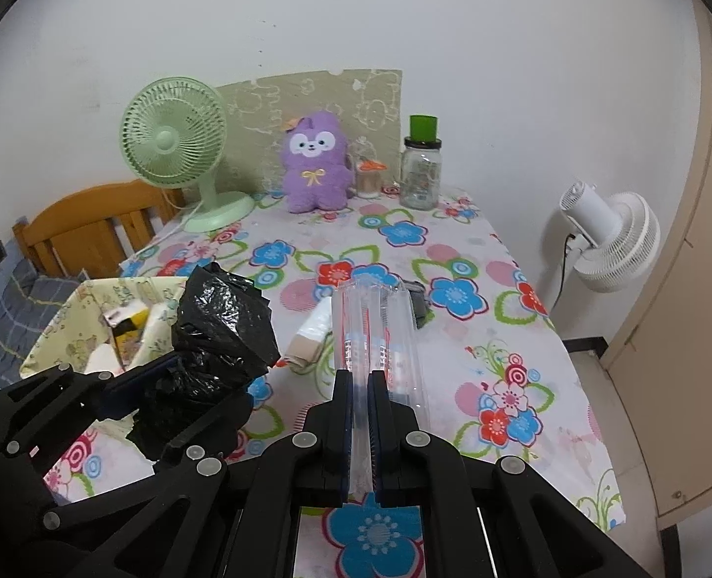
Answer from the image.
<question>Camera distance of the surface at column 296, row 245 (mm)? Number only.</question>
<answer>497</answer>
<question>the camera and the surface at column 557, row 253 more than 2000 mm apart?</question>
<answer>no</answer>
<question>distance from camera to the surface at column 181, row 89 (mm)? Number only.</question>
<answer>365</answer>
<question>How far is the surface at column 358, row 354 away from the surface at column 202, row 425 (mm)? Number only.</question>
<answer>77</answer>
